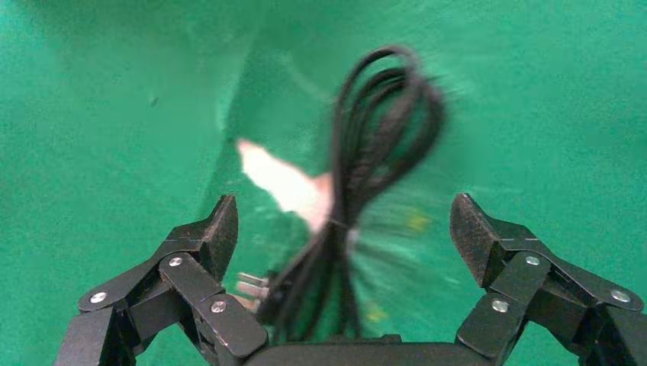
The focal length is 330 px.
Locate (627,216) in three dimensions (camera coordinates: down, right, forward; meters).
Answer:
(0.017, 0.172, 0.186)

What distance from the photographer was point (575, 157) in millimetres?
189

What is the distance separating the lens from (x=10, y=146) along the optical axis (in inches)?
11.67

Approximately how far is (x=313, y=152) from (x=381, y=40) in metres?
0.082

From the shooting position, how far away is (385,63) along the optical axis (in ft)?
0.685

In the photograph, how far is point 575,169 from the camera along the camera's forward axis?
7.47 inches

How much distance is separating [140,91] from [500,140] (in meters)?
0.258

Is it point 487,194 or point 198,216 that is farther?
point 198,216

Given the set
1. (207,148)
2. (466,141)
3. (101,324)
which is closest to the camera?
(101,324)

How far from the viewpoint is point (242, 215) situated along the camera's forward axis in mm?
243

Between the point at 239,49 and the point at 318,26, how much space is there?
5.8 centimetres

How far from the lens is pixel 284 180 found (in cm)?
23.2

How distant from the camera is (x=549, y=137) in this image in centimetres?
19.1

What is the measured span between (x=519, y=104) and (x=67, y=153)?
13.57 inches

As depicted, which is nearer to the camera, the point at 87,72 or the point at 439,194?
the point at 439,194

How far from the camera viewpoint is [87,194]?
27.8 cm

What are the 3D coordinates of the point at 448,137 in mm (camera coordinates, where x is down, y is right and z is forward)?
(-31, 76, 204)
